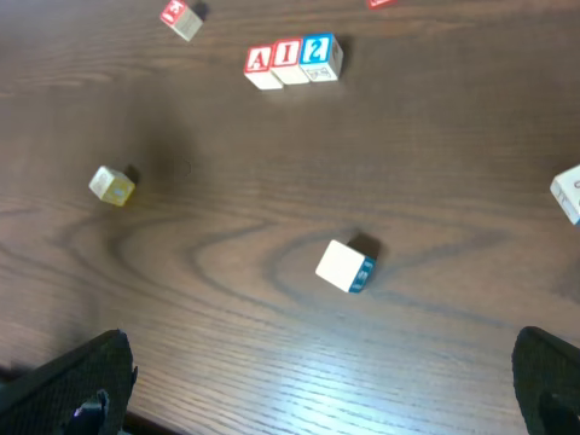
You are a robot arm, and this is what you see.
Taking depth into account, what's the distance between the spot at pixel (265, 201) and the spot at pixel (564, 80)? In millimeters, please. No need to be exact. Just the number.
Answer:
264
Hey, which is nearer the camera, the spot at pixel (405, 222) or the spot at pixel (265, 201)?
Answer:
spot at pixel (405, 222)
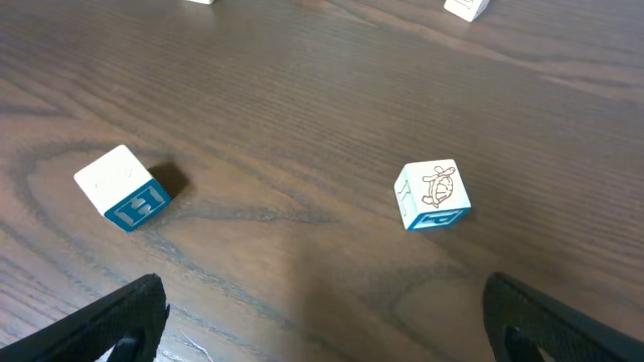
Taking depth into account, what's the distance between the spot at pixel (122, 205) and the spot at pixel (15, 140)? In millimeters, please. No need to be exact. Just the number.
Answer:
114
Hey, which is nearer the camera, the spot at pixel (18, 27) or the spot at pixel (48, 246)?
Answer:
spot at pixel (48, 246)
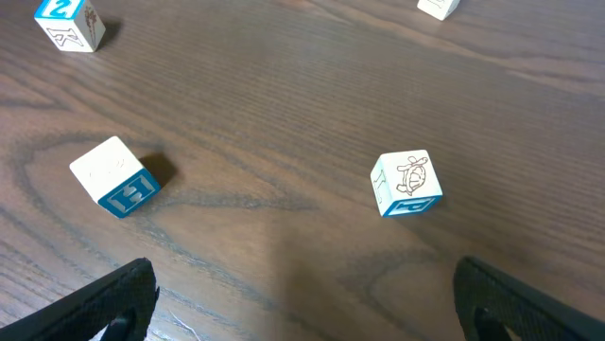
Taking depth into account, what's the distance between the spot at pixel (284, 53) and the spot at pixel (71, 34)? In millimeters, please. No need to be exact. Just the number.
Answer:
164
